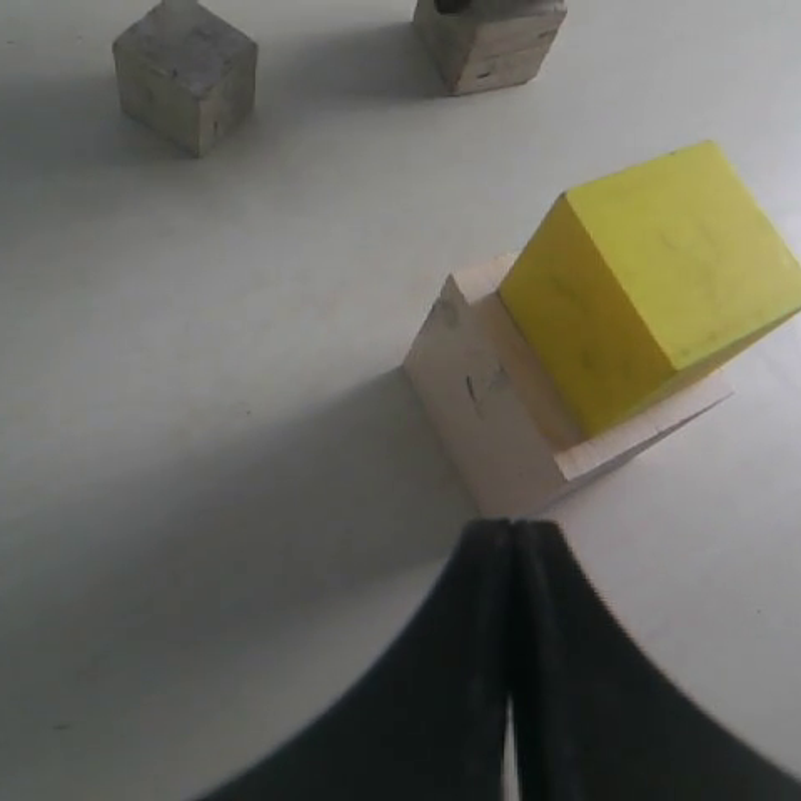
Query: After a quarter turn clockwise of the image, which of the small greyish-beige cube at 186,65 or the yellow cube at 653,271 lies closer to the left edge?
Result: The yellow cube.
Query: Taking the small greyish-beige cube at 186,65 as zero, is the gripper's sideways error toward the camera's left or right?
Result: Right.
Query: If the picture were mirrored top-to-bottom, would the yellow cube at 653,271 then sit nearer the top edge than the small greyish-beige cube at 186,65?
Result: Yes.
Query: Is pulling the yellow cube at 653,271 to the right in the photo a way to move it away from the small greyish-beige cube at 186,65?
Result: Yes.
